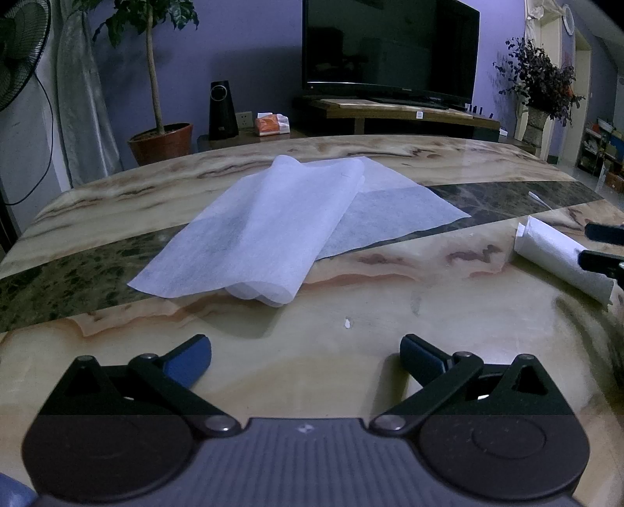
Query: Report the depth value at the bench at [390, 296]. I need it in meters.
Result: 0.191 meters
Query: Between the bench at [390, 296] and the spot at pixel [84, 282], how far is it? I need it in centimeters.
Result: 25.4 centimeters
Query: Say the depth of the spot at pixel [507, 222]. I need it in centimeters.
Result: 28.0 centimeters
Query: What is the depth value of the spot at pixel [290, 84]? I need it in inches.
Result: 48.0 inches
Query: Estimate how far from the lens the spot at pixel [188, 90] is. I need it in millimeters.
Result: 1074 millimeters
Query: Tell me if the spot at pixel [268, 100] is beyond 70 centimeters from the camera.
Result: Yes
